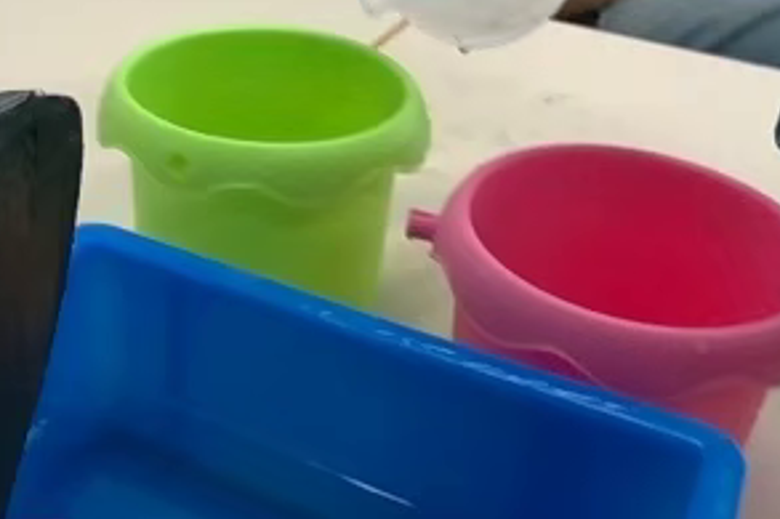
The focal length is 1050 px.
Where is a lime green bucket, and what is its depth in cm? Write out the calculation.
Location: (280, 158)
Opposite edges: (108, 90), (390, 186)
Size in the image = sqrt((390 - 108)^2 + (186 - 90)^2) = 298 px
Actual size: about 10.1 cm
Depth = focal length * actual size / size in the image = 1050 * 10.1 / 298 = 35.6 cm
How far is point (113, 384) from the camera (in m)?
0.320
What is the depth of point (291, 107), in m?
0.409
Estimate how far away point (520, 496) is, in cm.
26.6
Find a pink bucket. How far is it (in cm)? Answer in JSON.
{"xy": [624, 270], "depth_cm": 35.7}
